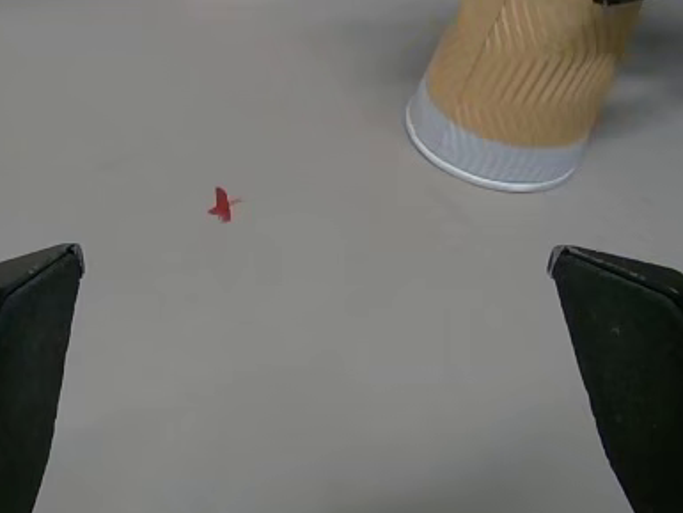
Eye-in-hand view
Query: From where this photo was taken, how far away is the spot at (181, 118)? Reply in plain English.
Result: I'd say 0.249 m.
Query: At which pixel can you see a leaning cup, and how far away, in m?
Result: (522, 66), 0.241 m
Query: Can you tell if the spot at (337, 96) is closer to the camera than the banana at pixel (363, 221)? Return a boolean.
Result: This image doesn't seem to have a banana in it.
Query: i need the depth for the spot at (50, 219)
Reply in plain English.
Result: About 0.203 m from the camera.
